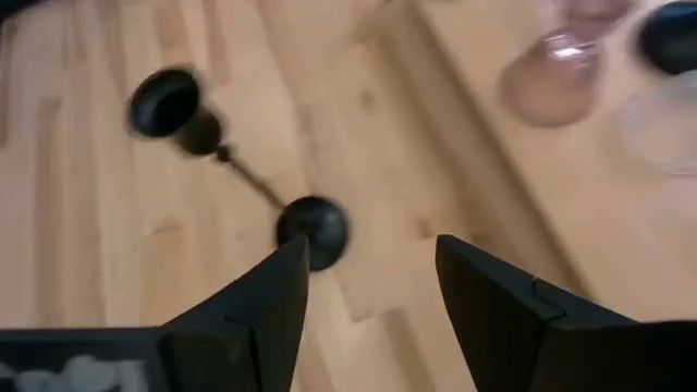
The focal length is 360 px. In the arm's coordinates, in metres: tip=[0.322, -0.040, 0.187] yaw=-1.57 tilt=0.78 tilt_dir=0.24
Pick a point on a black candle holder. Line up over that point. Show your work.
Black candle holder: at (170, 115)
Spot straight below the gripper: (413, 309)
Gap right in the picture ≈ -0.080 m
Gap up in the picture ≈ 0.057 m
Picture right, in the arm's axes = (cos(yaw), sin(yaw)) = (cos(-1.57), sin(-1.57)) = (0.001, -1.000)
Picture up, in the arm's axes = (-sin(yaw), cos(yaw)) = (1.000, 0.001)
Move = gap right × picture right + gap up × picture up = -0.080 × (0.001, -1.000) + 0.057 × (1.000, 0.001) = (0.057, 0.080) m
New position = tip + move = (0.322, -0.040) + (0.057, 0.080) = (0.379, 0.040) m
Length of the move = √(0.057² + 0.080²) = 0.098 m
Already lined up (within 0.02 m)? 0.098 ≥ 0.02, so no
